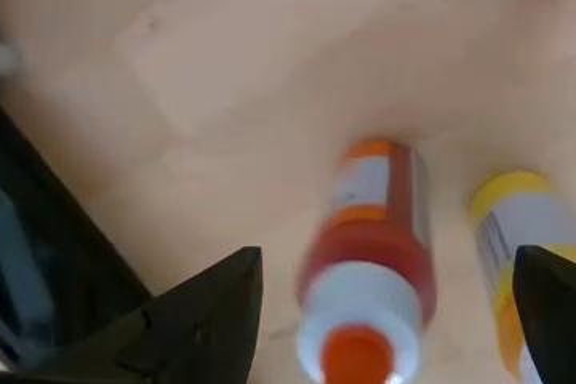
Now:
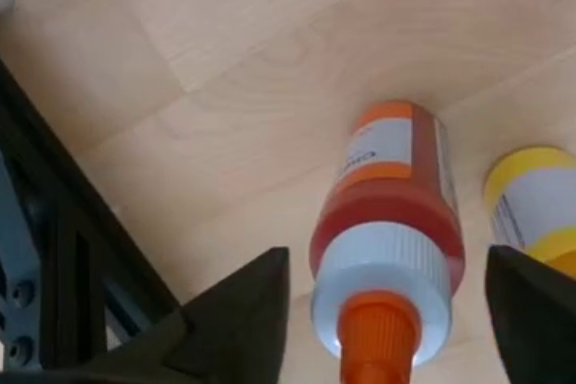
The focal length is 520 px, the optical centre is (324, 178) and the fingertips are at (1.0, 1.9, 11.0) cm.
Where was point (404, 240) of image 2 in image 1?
[378, 279]
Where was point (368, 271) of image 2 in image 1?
[347, 307]
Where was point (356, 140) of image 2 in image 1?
[339, 178]
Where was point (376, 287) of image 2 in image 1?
[354, 321]
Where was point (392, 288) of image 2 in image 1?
[368, 323]
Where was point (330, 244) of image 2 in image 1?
[314, 280]
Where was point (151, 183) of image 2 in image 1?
[154, 224]
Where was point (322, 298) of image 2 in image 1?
[307, 330]
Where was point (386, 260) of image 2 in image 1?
[363, 297]
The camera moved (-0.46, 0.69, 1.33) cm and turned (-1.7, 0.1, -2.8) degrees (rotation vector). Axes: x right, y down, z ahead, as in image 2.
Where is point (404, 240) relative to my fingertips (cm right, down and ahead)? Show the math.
Match in image 1: (378, 279)
Lens distortion: small
Without the rotation = (378, 279) rotated by (1.7, -0.1, 2.8) degrees = (372, 266)
Shift in x = 372 - 404 = -32 px
Pixels from centre = 372 - 324 = 48 px
Depth = (focal length × move right - pixels from centre × move ahead) / shift = (520 × (-0.46) - 48 × 1.33) / (-32) = (-239.2 - 63.84) / (-32) = -303.04 / (-32) = 9.5 cm
Right of the camera = (x - centre x) × depth / focal length = (404 - 324) × 9.5 / 520 = 1.5 cm
Down from the camera = (y - centre y) × depth / focal length = (240 - 178) × 9.5 / 520 = 1.1 cm
Offset = (right, down, depth) - fingertips = (1.5, 1.1, 9.5) - (1.0, 1.9, 11.0) = (0.5, -0.8, -1.5) cm
If I closed now, would that point be between the fingertips? maybe
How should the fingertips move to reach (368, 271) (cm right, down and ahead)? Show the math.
Match in image 1: (347, 307)
Lens distortion: small
Without the rotation = (347, 307) rotated by (1.7, -0.1, 2.8) degrees = (340, 292)
Shift in x = 340 - 368 = -28 px
Pixels from centre = 340 - 324 = 16 px
Depth = (focal length × move right - pixels from centre × move ahead) / shift = (520 × (-0.46) - 16 × 1.33) / (-28) = (-239.2 - 21.28) / (-28) = -260.48 / (-28) = 9.3 cm
Right of the camera = (x - centre x) × depth / focal length = (368 - 324) × 9.3 / 520 = 0.8 cm
Down from the camera = (y - centre y) × depth / focal length = (271 - 178) × 9.3 / 520 = 1.7 cm
Offset = (right, down, depth) - fingertips = (0.8, 1.7, 9.3) - (1.0, 1.9, 11.0) = (-0.2, -0.2, -1.7) cm
If I closed now, would that point be between the fingertips? yes
